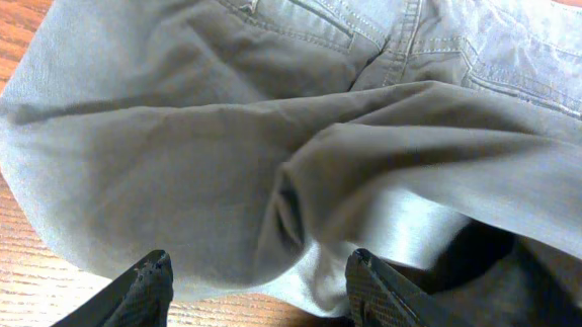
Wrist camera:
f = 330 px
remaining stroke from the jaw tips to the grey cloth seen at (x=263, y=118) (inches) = 4.2
